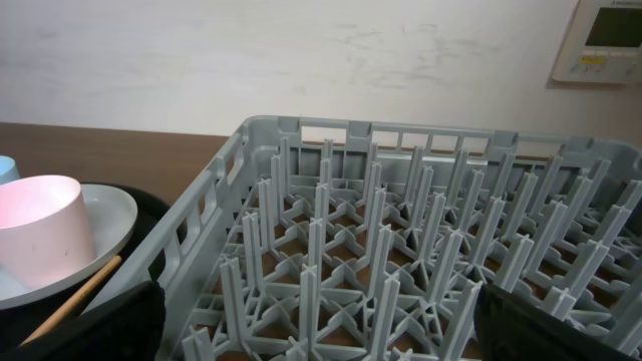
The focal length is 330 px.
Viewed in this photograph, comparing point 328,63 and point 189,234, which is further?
point 328,63

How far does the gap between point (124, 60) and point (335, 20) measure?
385mm

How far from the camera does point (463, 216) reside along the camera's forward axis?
0.37m

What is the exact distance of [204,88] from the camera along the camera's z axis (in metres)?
0.60

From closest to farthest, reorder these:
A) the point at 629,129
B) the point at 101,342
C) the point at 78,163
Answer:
the point at 101,342 → the point at 78,163 → the point at 629,129

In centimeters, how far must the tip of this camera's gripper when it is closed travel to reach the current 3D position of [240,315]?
17.0

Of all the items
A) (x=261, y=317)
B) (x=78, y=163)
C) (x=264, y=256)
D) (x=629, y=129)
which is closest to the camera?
(x=261, y=317)

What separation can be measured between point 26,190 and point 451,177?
17.75 inches

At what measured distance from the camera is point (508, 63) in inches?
21.38

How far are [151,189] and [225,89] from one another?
9.16 inches

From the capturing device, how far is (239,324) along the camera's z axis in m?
0.24

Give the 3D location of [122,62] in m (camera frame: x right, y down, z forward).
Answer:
(-0.354, -0.212, 0.586)

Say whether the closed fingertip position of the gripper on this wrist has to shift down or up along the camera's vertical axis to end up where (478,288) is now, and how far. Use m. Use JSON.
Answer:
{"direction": "down", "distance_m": 0.035}

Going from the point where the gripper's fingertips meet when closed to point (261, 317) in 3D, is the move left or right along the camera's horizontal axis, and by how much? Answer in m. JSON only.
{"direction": "left", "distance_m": 0.047}

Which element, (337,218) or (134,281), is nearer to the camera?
(134,281)

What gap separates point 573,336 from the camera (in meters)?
0.06

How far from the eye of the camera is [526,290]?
0.985 ft

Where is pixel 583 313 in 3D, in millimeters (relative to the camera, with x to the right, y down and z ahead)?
(228, 115, 277)

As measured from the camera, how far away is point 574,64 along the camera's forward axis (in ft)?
1.76

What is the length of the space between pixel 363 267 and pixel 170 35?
1.665ft

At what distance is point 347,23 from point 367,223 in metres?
0.34

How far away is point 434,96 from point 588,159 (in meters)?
0.25

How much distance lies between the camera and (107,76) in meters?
0.60

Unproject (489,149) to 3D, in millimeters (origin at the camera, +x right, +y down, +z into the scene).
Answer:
(224, -39, 425)

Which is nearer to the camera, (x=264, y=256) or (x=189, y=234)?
(x=189, y=234)

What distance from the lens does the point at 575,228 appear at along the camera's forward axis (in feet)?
1.30

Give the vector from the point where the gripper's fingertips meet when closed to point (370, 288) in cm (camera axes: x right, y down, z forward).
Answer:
(4.7, 6.2, 19.3)
